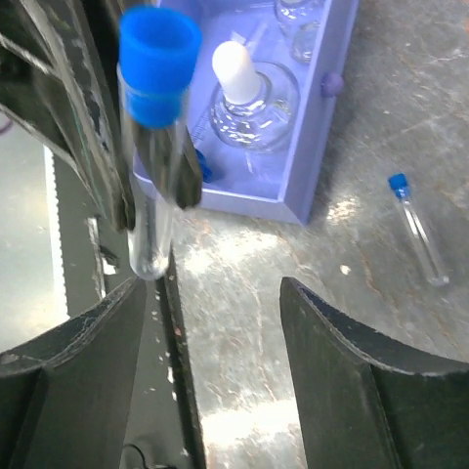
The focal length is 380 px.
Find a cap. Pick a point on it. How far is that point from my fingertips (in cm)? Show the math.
Where the fingertips would meet: pixel (212, 288), depth ≈ 14.9 cm
Cap: pixel (158, 38), depth ≈ 5.9 cm
Ahead = object depth - fingertip depth = 5.9 - 14.9 = -9.0 cm
Right of the fingertips ≈ -0.7 cm
Down from the fingertips ≈ -5.1 cm
Total distance = sqrt(ahead^2 + right^2 + down^2) = sqrt((-9.0)^2 + (-0.7)^2 + (-5.1)^2) = 10.4 cm
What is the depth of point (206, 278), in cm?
35.2
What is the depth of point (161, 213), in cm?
9.3
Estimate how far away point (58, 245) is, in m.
0.435
